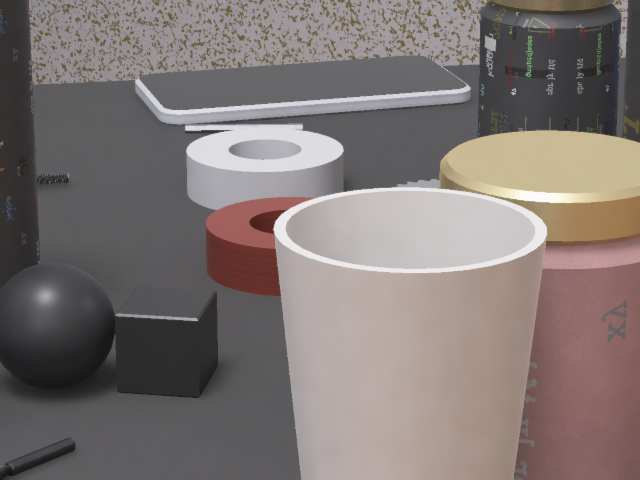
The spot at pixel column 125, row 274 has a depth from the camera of 86.6 cm.
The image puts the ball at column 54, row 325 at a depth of 73.1 cm.
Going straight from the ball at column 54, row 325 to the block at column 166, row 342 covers 3.8 cm.
